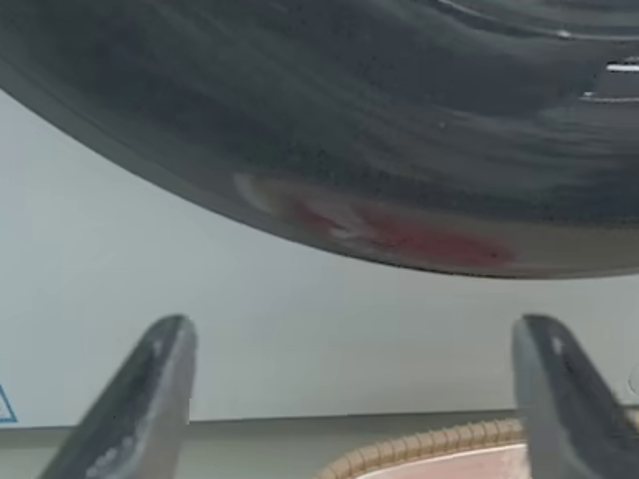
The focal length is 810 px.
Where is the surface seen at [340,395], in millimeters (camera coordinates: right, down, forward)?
(13, 92, 469)

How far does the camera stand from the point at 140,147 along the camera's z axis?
0.264 m

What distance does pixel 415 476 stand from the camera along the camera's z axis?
0.390m

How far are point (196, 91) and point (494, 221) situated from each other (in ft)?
0.396

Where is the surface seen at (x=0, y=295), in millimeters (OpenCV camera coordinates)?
(-144, 26, 369)

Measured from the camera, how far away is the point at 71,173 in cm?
31.1

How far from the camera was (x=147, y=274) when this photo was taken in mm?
363

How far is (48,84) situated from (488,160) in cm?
14.9

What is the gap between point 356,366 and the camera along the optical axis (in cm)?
44.2

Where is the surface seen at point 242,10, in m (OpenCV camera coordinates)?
(-0.022, -0.068, 0.247)

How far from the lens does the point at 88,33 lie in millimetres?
236

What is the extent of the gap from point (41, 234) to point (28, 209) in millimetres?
15

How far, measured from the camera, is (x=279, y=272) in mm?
369

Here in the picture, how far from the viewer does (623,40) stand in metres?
0.284

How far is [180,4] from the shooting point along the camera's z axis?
0.239 meters

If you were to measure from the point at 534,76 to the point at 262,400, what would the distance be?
10.23 inches
